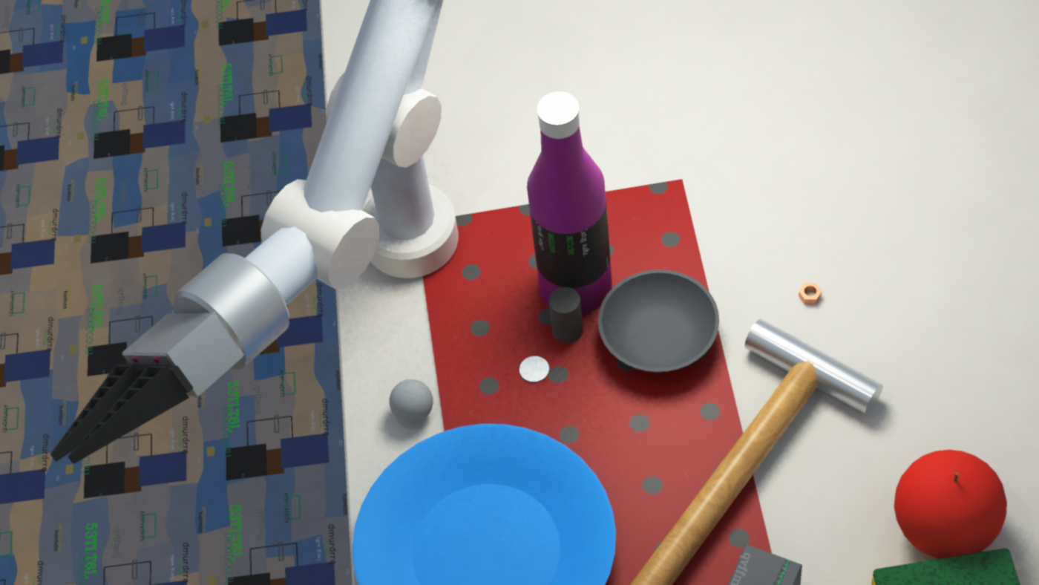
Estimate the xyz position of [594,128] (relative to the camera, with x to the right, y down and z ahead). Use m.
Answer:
(0.065, -0.143, 1.706)

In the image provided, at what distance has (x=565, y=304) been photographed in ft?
5.085

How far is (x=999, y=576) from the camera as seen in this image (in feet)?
4.604

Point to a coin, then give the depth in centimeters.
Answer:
(533,369), 157.0 centimeters

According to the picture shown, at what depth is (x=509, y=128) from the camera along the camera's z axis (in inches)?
67.45

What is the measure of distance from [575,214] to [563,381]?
0.154m

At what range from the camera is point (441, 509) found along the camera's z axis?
4.935 feet

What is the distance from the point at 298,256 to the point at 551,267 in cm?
21.7

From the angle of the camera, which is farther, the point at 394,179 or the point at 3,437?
the point at 3,437

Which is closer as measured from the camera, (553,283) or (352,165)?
(352,165)

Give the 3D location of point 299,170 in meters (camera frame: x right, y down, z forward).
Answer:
(-0.317, -0.176, 2.822)

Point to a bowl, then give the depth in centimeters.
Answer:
(658, 321), 158.3 centimeters

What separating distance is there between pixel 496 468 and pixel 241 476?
1.095 metres

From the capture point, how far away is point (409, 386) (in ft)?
5.034

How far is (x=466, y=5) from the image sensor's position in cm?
179.7

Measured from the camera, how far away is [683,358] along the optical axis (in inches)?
61.36

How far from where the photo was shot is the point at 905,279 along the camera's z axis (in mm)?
1593

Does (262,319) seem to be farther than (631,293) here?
No

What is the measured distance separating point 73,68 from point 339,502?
87.8cm
